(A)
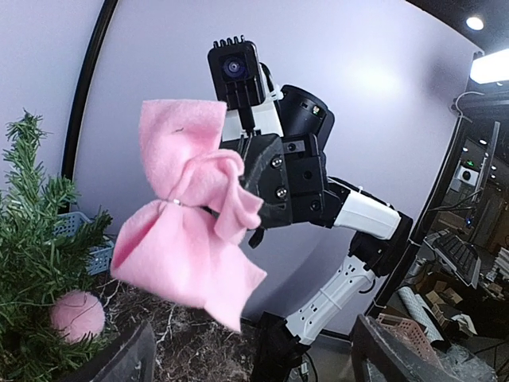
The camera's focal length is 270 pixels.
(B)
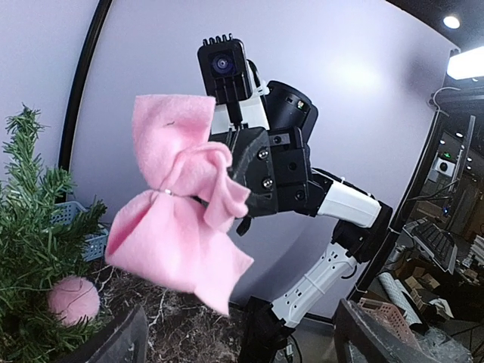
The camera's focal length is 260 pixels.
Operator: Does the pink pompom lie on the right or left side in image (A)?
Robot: left
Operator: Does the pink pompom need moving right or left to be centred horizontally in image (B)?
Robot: right
